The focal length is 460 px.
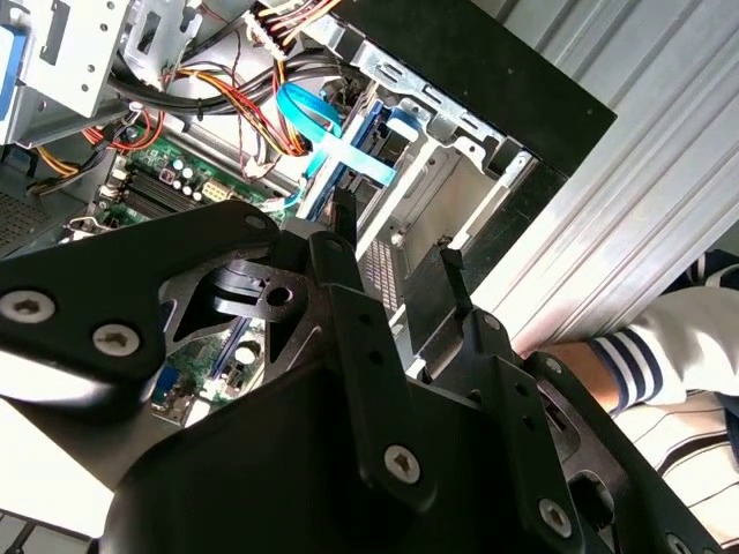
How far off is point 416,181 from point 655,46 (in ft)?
0.713

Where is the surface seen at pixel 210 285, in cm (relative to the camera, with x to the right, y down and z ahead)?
(-3.5, 0.2, 10.2)

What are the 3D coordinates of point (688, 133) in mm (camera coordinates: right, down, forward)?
(279, -123, 393)

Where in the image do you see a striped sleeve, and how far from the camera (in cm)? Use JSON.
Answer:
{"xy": [647, 381], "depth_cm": 46.6}

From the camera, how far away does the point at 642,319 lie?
48.6cm

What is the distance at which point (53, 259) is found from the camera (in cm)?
7.1

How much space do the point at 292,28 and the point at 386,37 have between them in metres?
0.042

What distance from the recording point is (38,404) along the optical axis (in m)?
0.061

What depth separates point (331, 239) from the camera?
0.119 metres

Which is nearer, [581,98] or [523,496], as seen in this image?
[523,496]

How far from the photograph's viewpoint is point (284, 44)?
0.680 feet

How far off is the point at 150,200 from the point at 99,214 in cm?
5.2

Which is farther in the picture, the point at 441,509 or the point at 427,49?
the point at 427,49

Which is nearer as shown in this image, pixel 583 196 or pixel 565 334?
pixel 583 196

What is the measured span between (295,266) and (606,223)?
405 mm

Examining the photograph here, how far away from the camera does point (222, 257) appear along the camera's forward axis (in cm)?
9.3

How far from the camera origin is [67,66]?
0.215 m

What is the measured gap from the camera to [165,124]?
0.374m
